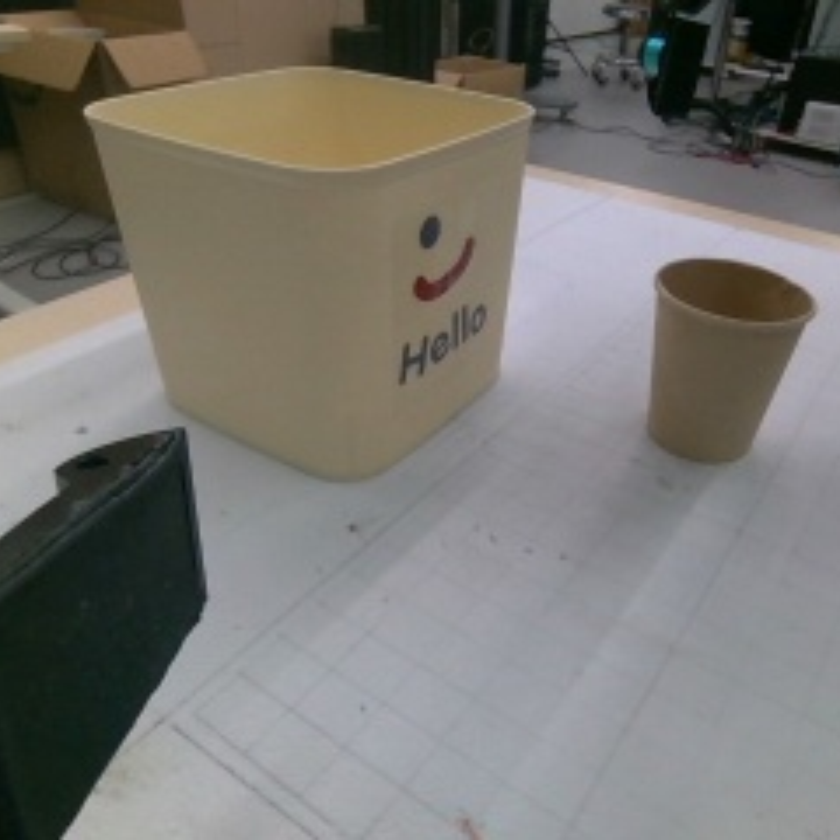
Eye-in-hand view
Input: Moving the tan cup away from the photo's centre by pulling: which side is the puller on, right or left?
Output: right
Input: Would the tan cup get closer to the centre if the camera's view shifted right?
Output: yes
